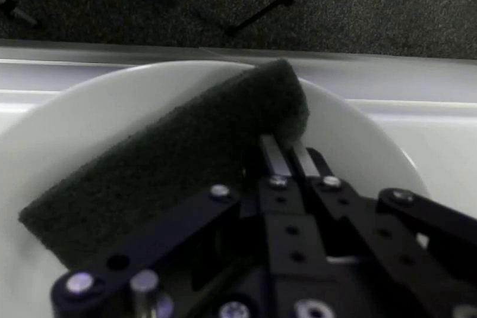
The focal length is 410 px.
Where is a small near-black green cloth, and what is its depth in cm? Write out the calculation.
Pixel: (181, 156)
Edge pixels: (40, 240), (302, 90)
Size in the image = sqrt((302 - 40)^2 + (240 - 90)^2) = 302 px
True size ≈ 12.3 cm
Depth = focal length * true size / size in the image = 410 * 12.3 / 302 = 16.7 cm
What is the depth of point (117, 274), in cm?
8.9
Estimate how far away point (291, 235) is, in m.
0.094
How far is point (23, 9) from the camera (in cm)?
99.1
